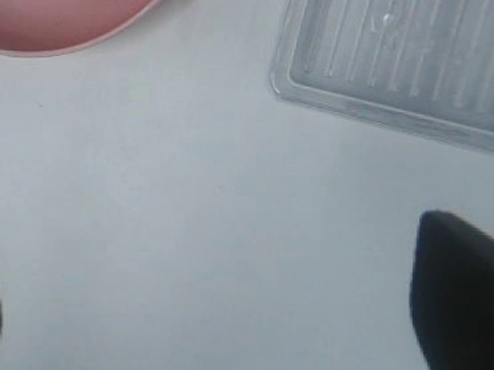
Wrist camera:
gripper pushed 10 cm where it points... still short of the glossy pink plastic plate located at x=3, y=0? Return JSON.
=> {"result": true}
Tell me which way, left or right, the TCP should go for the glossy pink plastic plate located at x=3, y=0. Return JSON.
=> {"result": "left"}
